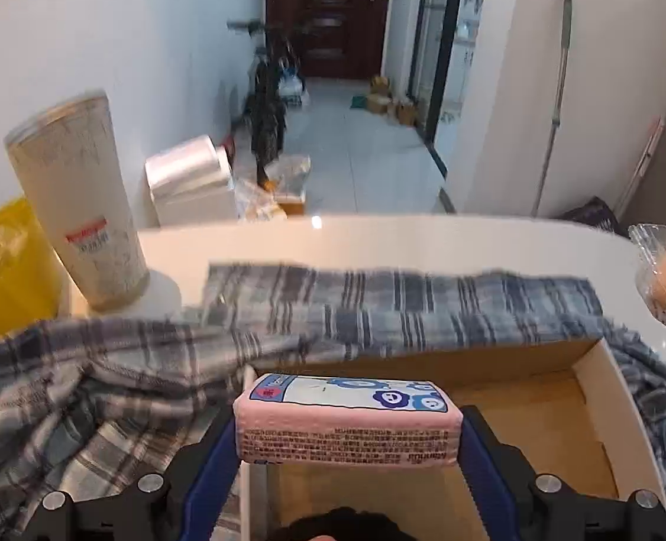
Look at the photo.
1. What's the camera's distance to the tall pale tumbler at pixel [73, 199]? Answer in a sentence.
Along the camera's viewing axis, the tall pale tumbler at pixel [73, 199] is 19.8 centimeters out.
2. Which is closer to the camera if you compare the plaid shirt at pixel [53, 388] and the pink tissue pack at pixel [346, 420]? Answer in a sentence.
When the plaid shirt at pixel [53, 388] and the pink tissue pack at pixel [346, 420] are compared by distance to the camera, the closer is the pink tissue pack.
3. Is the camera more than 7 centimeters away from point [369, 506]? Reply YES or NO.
YES
